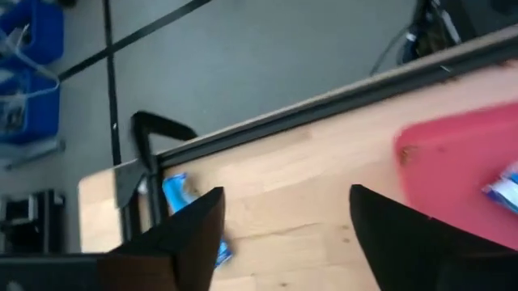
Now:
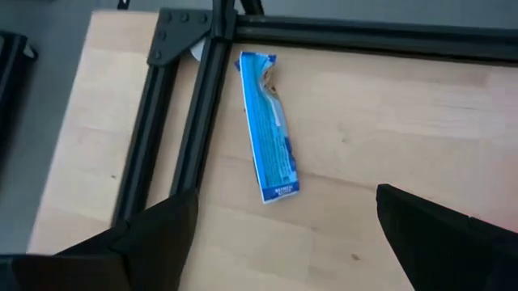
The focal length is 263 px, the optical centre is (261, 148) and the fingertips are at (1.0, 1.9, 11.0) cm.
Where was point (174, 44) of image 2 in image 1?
[128, 189]
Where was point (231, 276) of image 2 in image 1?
out of view
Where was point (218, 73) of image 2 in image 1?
[160, 196]
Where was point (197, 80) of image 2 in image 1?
[148, 206]
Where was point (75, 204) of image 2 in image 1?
out of view
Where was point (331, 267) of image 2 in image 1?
out of view
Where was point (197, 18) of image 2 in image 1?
[134, 167]
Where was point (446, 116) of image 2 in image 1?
[296, 168]
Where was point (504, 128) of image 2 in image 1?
[327, 163]
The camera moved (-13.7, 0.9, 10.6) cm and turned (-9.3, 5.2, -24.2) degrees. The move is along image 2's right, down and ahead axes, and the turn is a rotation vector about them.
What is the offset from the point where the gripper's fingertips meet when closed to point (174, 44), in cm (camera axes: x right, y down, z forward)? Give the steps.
In image 1: (128, 189)
Lens distortion: small
With the camera's turn undone = (128, 189) rotated by (9.3, -5.2, 24.2) degrees = (100, 82)
Shift in x = 100 - 174 = -74 px
Pixels from centre = 100 - 261 = -161 px
Depth = (focal length * move right - pixels from centre * move ahead) / shift = (263 * (-13.7) - (-161) * 10.6) / (-74) = (-3603.1 - (-1706.6)) / (-74) = -1896.5 / (-74) = 25.6 cm
Right of the camera = (x - centre x) * depth / focal length = (174 - 261) * 25.6 / 263 = -8.5 cm
Down from the camera = (y - centre y) * depth / focal length = (44 - 148) * 25.6 / 263 = -10.1 cm
From the fingertips = (right, down, depth) - fingertips = (-8.5, -10.1, 25.6) - (1.0, 1.9, 11.0) = (-9.5, -12.0, 14.6) cm
Between the fingers? no
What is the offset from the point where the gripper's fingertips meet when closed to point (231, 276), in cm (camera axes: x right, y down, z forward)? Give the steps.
In image 1: out of view, so can't triangulate
Estimated depth ~ 23.6 cm
Right of the camera = (x - centre x) * depth / focal length = (231 - 261) * 23.6 / 263 = -2.7 cm
Down from the camera = (y - centre y) * depth / focal length = (276 - 148) * 23.6 / 263 = 11.5 cm
From the fingertips = (right, down, depth) - fingertips = (-2.7, 11.5, 23.6) - (1.0, 1.9, 11.0) = (-3.7, 9.6, 12.6) cm
Between the fingers? no
